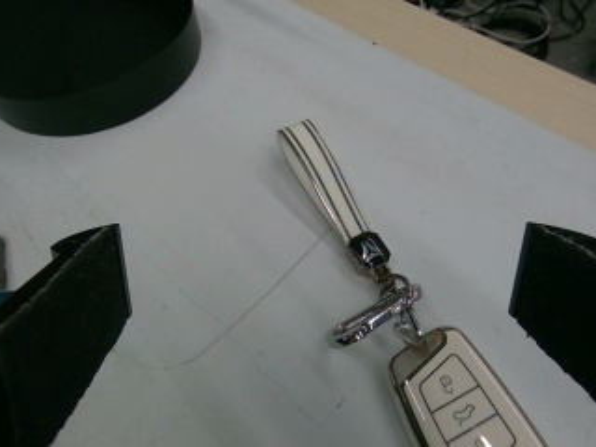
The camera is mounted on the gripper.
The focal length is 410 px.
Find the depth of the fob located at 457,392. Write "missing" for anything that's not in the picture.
5.9 inches
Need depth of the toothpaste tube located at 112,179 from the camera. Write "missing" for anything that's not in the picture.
missing
